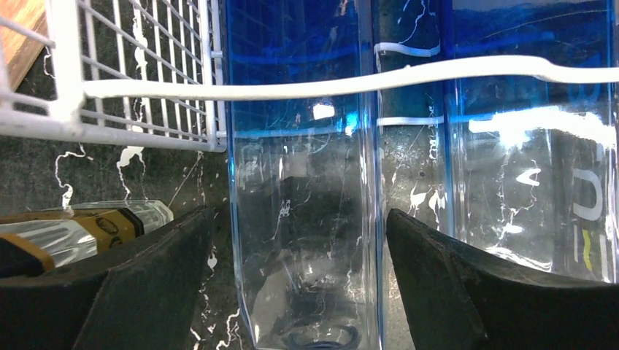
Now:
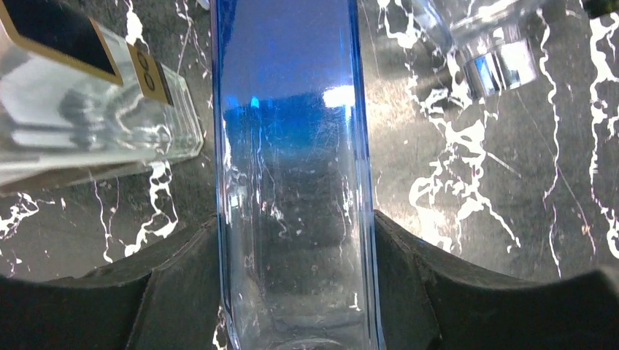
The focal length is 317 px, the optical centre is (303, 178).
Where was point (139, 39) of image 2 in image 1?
[137, 156]
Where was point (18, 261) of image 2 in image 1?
out of view
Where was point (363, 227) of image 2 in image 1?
moved
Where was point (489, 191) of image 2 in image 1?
out of view
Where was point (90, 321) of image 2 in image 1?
on the gripper
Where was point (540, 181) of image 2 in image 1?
out of view
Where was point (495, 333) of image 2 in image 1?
on the gripper
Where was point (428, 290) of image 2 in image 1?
on the gripper
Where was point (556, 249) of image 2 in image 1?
out of view
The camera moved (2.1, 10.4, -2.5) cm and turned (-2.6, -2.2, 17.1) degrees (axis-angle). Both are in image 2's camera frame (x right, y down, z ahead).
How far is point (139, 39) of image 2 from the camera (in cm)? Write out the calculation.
Same point in image 1: (137, 156)
Lens distortion: small
Corrected for the turn = (137, 156) rotated by (2.6, 2.2, -17.1) degrees = (151, 189)
Disparity in y = 189 - 39 = 150 px
Pixels from centre = 189 - 178 = 11 px
Depth = (focal length * move down - pixels from centre * move ahead) / disparity = (317 * 10.4 - 11 * (-2.5)) / 150 = (3296.8 - (-27.5)) / 150 = 3324.3 / 150 = 22.2 cm
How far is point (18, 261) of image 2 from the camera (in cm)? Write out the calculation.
Same point in image 1: out of view, so can't triangulate
Estimated depth: about 23.3 cm
